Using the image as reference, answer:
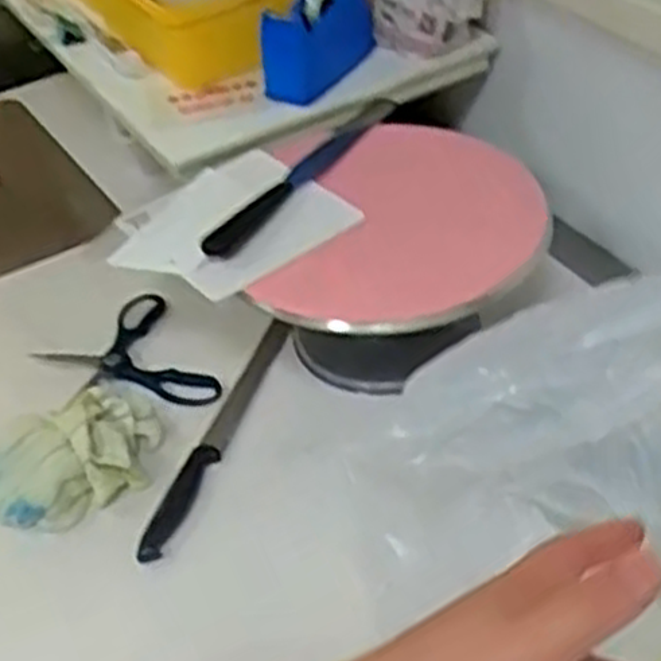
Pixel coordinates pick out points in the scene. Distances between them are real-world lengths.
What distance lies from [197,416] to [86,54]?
501mm

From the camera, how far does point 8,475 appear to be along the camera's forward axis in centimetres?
81.3

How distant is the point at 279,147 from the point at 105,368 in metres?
0.28

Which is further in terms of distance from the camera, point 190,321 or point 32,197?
point 32,197

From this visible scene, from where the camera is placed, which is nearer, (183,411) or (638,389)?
(638,389)

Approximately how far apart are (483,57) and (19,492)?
66.9 cm

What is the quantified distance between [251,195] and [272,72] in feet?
0.62

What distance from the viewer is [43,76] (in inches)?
58.66

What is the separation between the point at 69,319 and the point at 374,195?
1.051ft

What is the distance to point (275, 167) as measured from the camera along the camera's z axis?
92.8cm

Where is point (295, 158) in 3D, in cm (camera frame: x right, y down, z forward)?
(-3.4, -17.0, 100.9)

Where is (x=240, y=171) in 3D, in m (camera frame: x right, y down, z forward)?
(-0.082, -0.145, 0.935)

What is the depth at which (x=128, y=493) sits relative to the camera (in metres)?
0.84

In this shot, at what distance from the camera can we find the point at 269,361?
966 millimetres

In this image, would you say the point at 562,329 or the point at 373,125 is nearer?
the point at 562,329

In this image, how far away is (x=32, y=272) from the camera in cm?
106.3

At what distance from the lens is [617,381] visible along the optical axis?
530mm

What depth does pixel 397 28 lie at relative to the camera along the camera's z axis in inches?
41.55

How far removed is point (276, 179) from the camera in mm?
921

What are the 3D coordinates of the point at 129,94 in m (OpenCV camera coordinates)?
(-0.219, -0.257, 1.125)

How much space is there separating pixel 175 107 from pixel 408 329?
1.400 feet

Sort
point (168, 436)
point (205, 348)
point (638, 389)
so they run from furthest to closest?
1. point (205, 348)
2. point (168, 436)
3. point (638, 389)

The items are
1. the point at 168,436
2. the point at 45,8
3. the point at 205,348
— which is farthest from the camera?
the point at 45,8
